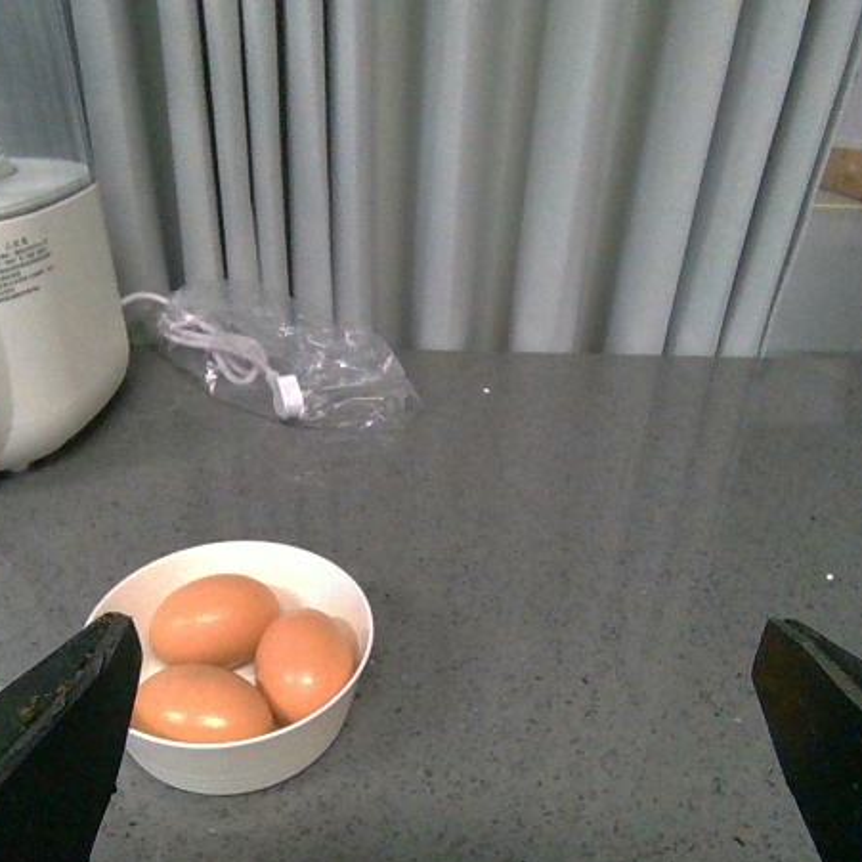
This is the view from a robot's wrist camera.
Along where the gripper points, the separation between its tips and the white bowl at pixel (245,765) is 10.7 cm.
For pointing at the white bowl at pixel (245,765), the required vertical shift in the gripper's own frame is down.
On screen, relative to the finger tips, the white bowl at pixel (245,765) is lower.
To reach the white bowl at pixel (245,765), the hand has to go left.
